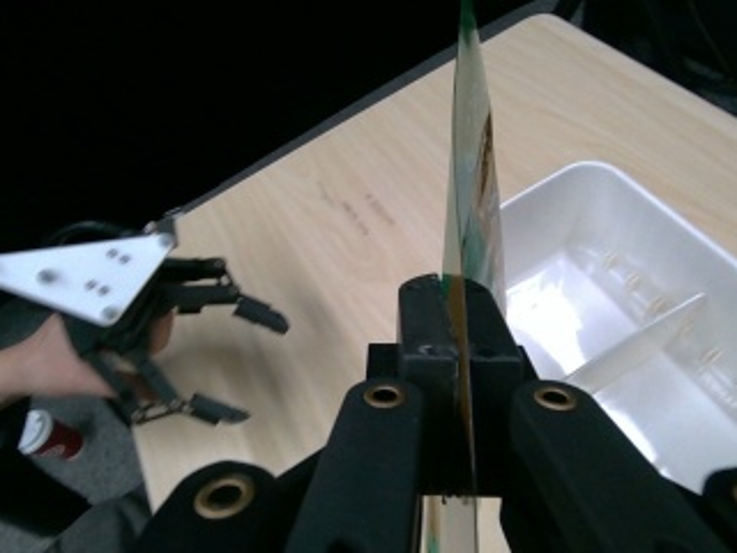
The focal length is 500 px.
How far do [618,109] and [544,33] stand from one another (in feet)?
0.485

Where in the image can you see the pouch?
[470, 197]

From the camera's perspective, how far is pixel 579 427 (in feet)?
0.202

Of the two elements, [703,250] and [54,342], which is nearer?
[703,250]

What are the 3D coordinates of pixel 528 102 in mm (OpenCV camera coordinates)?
(166, -180, 509)

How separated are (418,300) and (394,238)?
36.5 centimetres

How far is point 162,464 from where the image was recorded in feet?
1.336

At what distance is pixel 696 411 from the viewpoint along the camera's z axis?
32.2 centimetres

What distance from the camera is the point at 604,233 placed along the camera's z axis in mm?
368

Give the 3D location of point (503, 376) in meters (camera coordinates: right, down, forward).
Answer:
(0.021, 0.015, 0.077)

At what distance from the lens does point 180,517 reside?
0.173 feet

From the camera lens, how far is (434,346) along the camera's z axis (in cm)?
8.1

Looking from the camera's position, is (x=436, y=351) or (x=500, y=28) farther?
(x=500, y=28)

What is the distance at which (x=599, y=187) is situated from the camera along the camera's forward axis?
0.348 meters

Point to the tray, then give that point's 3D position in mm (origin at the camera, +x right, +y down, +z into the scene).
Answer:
(708, 346), at (229, 47, 326)

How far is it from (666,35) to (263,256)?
129.6 cm

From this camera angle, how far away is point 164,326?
377 millimetres

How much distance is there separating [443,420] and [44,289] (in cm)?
25.7

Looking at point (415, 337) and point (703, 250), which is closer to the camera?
point (415, 337)
